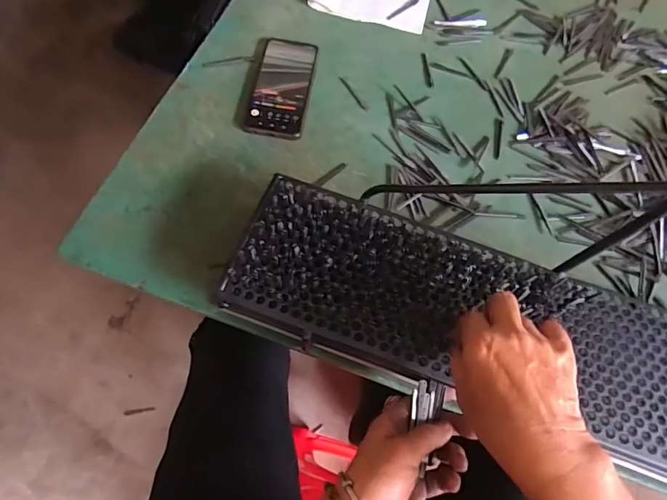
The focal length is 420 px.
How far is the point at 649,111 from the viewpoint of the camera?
0.60 metres

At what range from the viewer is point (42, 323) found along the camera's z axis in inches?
40.73

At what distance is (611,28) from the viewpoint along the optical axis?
0.66 metres

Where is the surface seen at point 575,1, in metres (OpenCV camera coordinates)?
(0.392, -0.404, 0.679)

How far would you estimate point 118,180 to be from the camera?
1.567 ft

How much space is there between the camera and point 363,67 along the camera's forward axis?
1.950 ft

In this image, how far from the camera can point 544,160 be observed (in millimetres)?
545

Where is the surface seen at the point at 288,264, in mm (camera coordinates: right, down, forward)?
(-42, 14, 386)

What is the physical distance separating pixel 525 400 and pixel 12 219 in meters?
1.40

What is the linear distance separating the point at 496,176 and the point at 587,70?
0.851 ft

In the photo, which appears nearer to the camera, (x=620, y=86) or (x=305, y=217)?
(x=305, y=217)

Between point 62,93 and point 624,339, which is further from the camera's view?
point 62,93

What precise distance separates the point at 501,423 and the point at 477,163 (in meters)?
0.36

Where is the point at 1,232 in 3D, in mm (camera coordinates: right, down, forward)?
(-919, -49, 1156)

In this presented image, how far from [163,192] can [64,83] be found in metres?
1.19

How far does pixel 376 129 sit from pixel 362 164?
0.203ft

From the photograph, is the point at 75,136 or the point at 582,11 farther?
the point at 75,136

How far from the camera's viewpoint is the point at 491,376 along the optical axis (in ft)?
0.88

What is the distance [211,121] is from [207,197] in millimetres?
113

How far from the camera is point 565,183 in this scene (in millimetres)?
533

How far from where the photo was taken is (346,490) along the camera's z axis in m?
0.29

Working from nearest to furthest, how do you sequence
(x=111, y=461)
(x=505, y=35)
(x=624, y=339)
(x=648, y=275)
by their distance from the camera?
(x=624, y=339)
(x=648, y=275)
(x=505, y=35)
(x=111, y=461)

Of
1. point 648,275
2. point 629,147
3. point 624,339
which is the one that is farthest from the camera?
point 629,147
